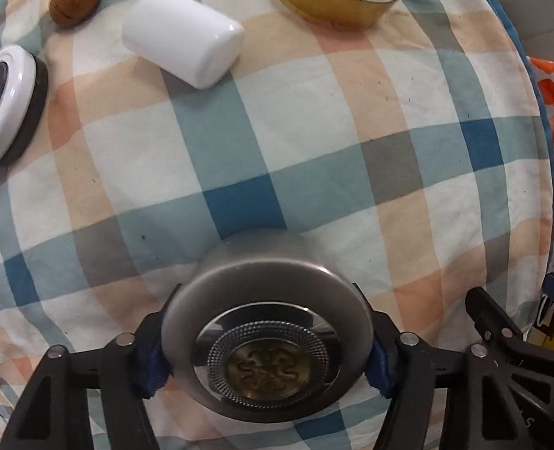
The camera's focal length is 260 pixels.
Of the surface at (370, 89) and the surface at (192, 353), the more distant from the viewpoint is the surface at (370, 89).
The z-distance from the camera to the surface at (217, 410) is 0.075m.
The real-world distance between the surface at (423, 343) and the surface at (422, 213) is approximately 0.056m.
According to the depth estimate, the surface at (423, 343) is 0.073m from the camera.
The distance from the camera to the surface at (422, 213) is 0.102m.
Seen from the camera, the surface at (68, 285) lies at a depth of 0.093m.
